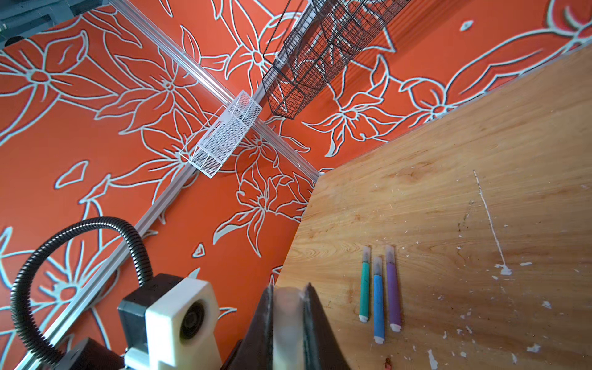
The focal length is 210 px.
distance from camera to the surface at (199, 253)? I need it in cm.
62.7
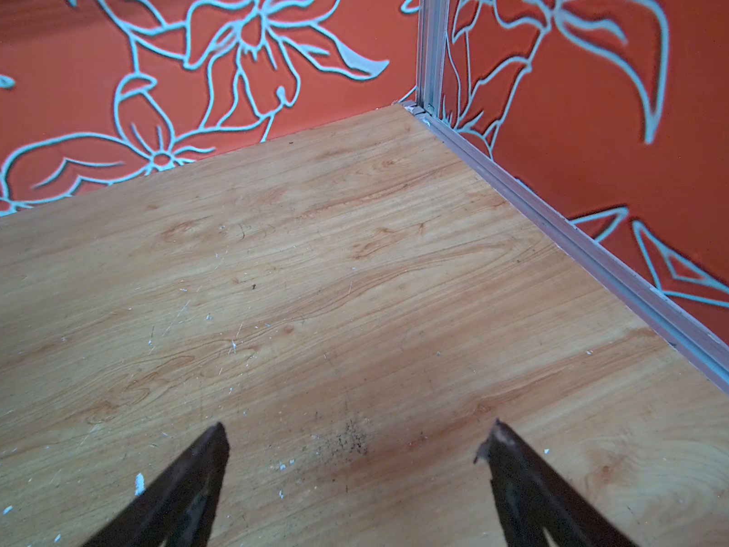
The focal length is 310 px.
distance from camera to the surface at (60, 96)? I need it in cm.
38.5
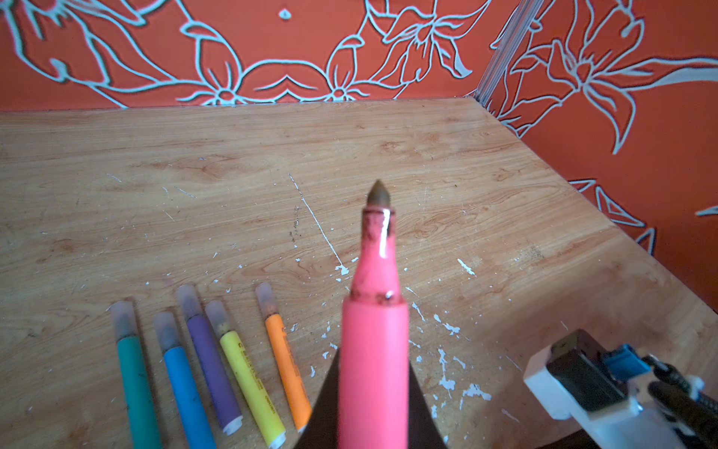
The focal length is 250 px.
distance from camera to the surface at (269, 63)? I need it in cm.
47.7
